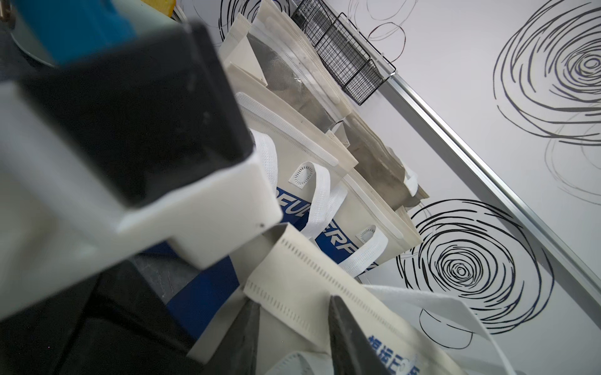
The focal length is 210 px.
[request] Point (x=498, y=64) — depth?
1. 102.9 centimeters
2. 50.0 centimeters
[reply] 2.
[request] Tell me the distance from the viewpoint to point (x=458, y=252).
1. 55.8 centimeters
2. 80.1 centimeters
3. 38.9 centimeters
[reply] 1.
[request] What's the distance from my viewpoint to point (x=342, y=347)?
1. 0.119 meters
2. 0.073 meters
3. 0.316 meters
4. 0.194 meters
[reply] 2.
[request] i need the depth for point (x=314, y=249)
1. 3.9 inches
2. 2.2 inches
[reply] 1.
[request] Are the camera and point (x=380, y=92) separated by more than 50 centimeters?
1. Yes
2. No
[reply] 1.
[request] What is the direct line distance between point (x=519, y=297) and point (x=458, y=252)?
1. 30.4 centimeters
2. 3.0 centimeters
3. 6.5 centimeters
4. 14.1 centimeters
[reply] 4.
